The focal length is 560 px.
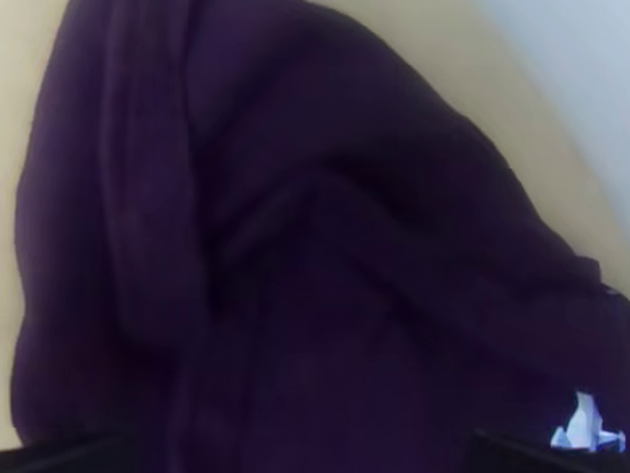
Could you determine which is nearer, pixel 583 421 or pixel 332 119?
pixel 332 119

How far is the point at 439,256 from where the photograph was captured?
0.228 m

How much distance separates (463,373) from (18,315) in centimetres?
18.8

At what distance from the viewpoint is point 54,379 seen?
5.13 inches

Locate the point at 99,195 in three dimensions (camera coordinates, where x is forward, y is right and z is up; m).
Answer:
(0.144, -0.058, 0.012)

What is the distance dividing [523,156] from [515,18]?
7.14 inches

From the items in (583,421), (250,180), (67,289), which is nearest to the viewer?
(67,289)

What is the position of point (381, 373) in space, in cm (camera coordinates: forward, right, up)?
(20.5, 2.5, -5.1)

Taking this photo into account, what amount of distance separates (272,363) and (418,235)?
3.17 inches

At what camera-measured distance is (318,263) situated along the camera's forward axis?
0.190 m

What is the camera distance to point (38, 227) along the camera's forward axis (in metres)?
0.136

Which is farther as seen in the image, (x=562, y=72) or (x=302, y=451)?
(x=562, y=72)

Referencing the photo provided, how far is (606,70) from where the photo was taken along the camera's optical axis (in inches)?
18.83

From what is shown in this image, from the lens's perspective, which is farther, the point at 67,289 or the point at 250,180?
the point at 250,180

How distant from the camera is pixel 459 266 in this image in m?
0.237

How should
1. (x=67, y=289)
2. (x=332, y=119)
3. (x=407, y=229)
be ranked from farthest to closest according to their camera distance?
(x=407, y=229) → (x=332, y=119) → (x=67, y=289)

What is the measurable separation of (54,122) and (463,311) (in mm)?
180

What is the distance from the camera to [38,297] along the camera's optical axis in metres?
0.133

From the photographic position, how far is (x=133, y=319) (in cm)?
14.2

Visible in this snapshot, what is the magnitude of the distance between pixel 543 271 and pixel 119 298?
9.34 inches

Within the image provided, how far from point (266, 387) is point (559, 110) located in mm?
507

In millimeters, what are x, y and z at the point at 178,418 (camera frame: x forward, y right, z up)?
(148, -39, -51)

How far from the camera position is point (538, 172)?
0.377m
